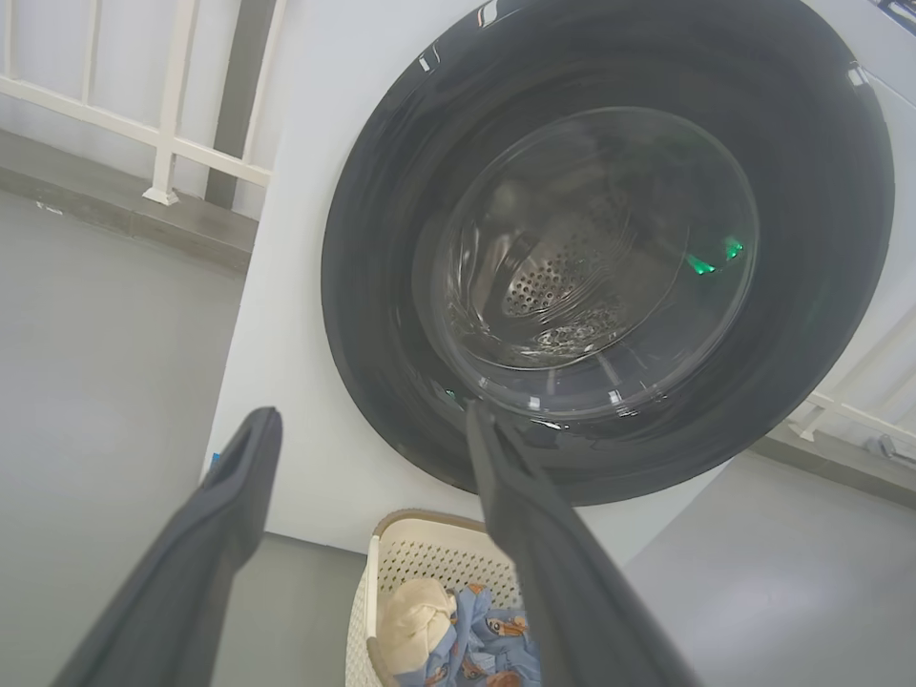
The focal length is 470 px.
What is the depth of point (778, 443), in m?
1.533
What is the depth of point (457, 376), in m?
0.498
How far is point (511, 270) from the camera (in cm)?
47.6
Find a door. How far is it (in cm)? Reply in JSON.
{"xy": [388, 191], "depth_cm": 37.5}
